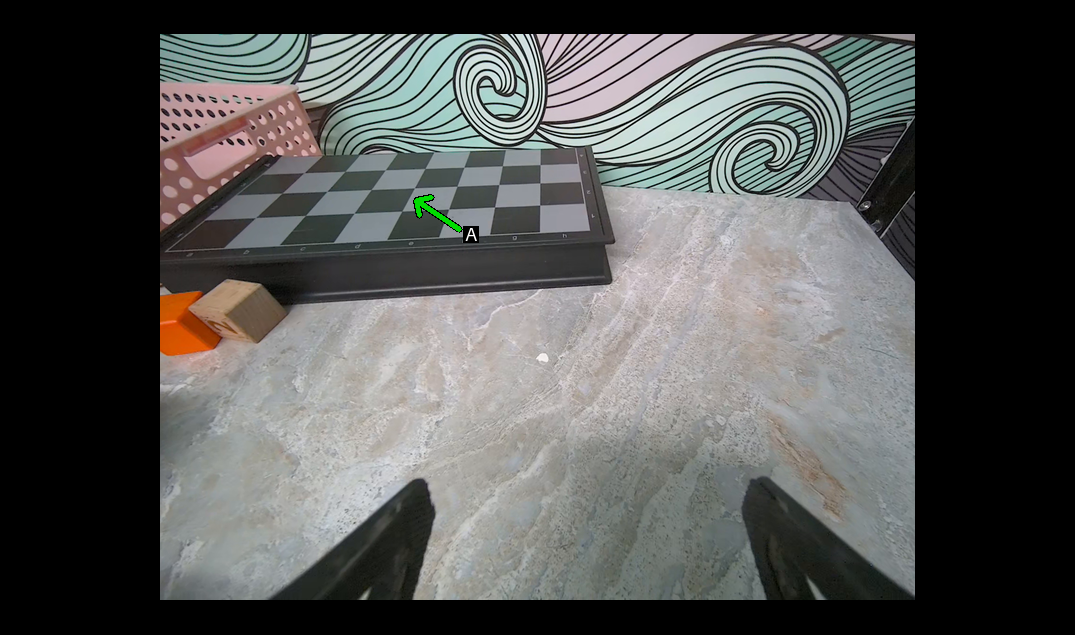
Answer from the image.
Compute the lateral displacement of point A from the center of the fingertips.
Best guess: 0.152m to the left.
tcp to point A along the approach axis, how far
0.233m in the pointing direction.
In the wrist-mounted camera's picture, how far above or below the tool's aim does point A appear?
Target offset 0.046m up.
